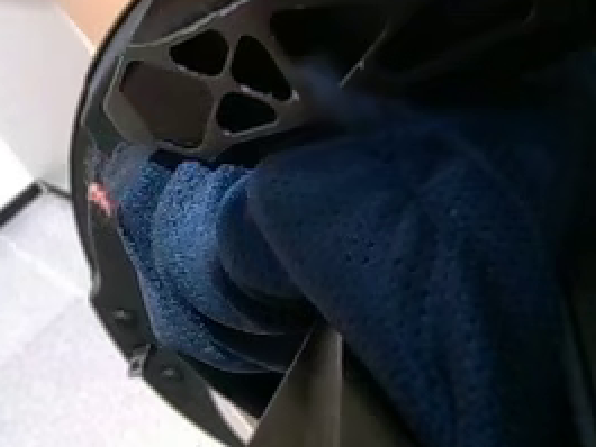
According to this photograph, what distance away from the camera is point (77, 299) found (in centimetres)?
143.1

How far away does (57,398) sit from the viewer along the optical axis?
1256mm

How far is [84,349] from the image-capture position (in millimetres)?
1319

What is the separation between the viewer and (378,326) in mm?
90

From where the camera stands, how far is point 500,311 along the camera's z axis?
0.291ft

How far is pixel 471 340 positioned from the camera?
0.086 m

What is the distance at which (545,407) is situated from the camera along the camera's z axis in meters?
0.084

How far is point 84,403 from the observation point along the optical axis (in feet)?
4.004

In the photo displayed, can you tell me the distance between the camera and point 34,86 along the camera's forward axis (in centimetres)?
129.2
